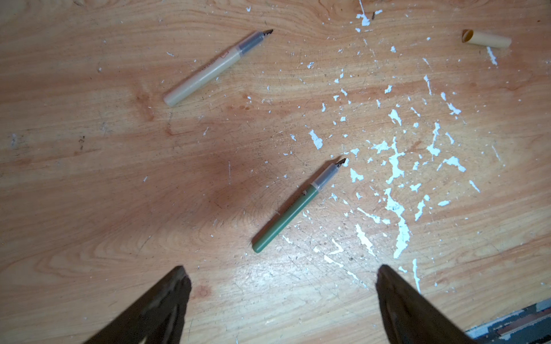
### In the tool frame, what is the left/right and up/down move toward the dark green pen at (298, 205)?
19 millimeters to the right, 27 millimeters down

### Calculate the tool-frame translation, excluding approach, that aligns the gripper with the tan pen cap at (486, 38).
254 millimeters to the right, 112 millimeters up

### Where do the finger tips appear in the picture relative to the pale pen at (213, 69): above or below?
below

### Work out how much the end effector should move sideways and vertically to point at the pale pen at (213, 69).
61 millimeters to the left, 83 millimeters up

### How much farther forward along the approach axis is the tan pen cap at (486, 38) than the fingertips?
213 millimeters

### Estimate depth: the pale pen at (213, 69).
179 millimeters

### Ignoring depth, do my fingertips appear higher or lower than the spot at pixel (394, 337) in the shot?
higher

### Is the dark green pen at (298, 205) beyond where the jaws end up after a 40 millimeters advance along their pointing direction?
yes

